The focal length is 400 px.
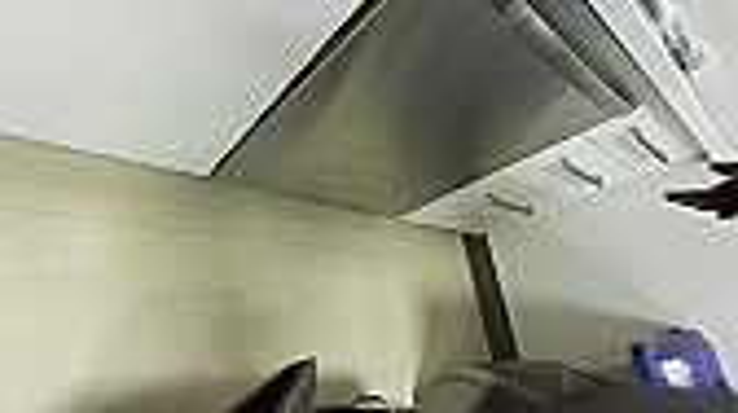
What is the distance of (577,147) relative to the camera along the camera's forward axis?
0.972 m

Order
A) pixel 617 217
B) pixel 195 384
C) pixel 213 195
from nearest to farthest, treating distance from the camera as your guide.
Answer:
pixel 195 384 < pixel 213 195 < pixel 617 217

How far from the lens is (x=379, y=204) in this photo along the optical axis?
1.171m

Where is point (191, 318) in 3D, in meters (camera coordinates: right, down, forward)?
(-0.386, 0.244, 0.866)

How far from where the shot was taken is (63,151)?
0.824 meters

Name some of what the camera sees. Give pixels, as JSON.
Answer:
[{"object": "dishwasher", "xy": [441, 120]}]

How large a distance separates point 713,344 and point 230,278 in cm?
124.3

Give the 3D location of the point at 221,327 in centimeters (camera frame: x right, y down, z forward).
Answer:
(-33.2, 27.3, 90.1)

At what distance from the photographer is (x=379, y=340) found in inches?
46.74

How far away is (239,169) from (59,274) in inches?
15.33

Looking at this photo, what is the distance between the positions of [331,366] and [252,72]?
761 millimetres

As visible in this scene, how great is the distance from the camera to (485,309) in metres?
1.545

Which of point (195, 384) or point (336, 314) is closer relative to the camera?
point (195, 384)

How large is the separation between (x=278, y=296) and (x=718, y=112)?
1.210m

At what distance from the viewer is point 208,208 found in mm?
988

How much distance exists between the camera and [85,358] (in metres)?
0.733

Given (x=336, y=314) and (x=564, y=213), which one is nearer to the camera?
(x=336, y=314)

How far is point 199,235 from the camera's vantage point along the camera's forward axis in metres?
0.947
